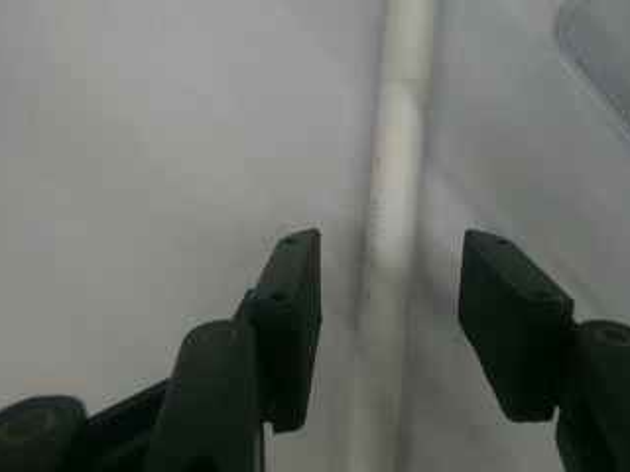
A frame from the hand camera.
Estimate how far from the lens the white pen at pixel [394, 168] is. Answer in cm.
It's roughly 11 centimetres from the lens.
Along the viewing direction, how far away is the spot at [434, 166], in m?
Depth: 0.12 metres.
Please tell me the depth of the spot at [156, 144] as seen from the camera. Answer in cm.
I'd estimate 12 centimetres.
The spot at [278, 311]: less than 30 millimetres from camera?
No
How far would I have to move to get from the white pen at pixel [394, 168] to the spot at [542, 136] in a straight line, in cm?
approx 4 centimetres
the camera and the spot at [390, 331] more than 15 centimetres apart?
No
